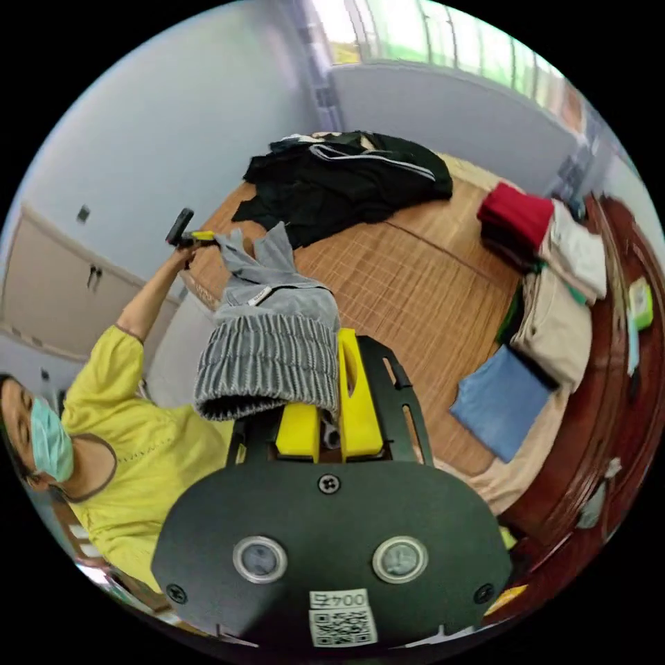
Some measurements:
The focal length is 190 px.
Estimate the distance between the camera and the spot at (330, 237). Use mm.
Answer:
822 mm
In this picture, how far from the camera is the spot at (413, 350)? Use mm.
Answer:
662 mm
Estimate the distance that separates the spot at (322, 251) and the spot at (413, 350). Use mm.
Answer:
570 mm
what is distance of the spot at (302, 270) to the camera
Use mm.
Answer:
814 mm
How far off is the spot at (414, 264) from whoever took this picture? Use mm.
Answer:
714 mm
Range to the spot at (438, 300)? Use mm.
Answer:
674 mm
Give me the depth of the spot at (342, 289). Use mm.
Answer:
756 mm
